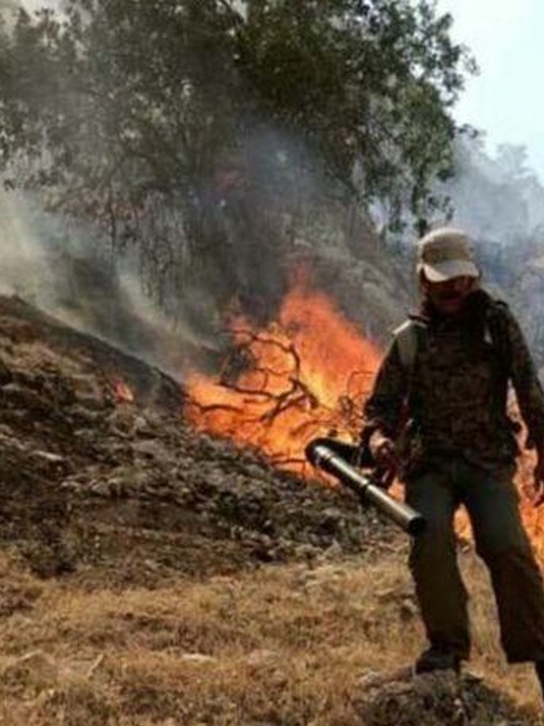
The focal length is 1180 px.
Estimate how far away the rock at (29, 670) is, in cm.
461.7
